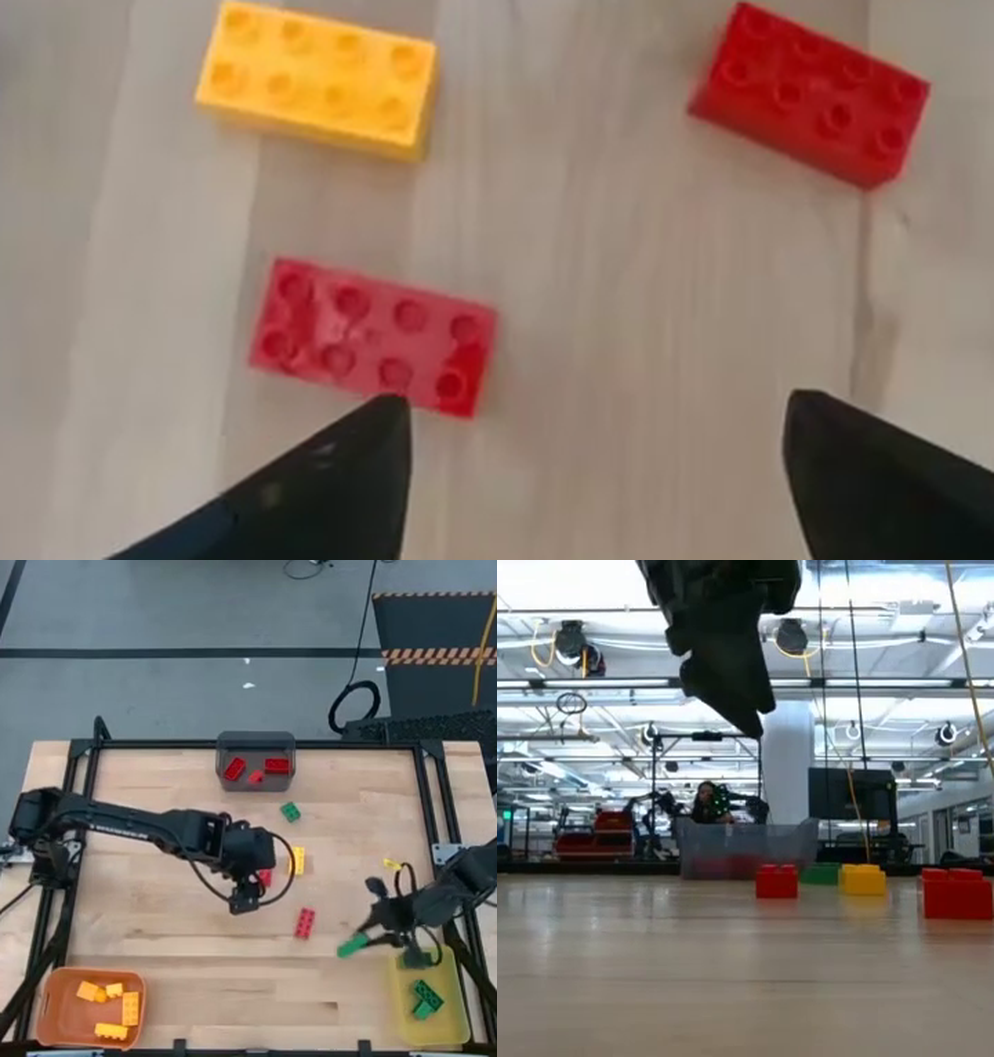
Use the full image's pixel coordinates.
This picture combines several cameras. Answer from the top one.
**How would the gripper need to translate, in its own coordinates, for its tips to touch the yellow block at x=317, y=76? Report lengths in centimeters. Reply in plain English.**
6.9 cm to the left, 3.8 cm up and 13.5 cm forward in the hand's frame.

**What's the forward offset of the red block at x=373, y=335 from the fingertips along the tool axis? Report lengths in centimeters. Tell me briefly.**
10.4 cm forward.

**Is the gripper pointing at the red block at x=373, y=335 tightly enough, meaning within 3.4 cm?**
no

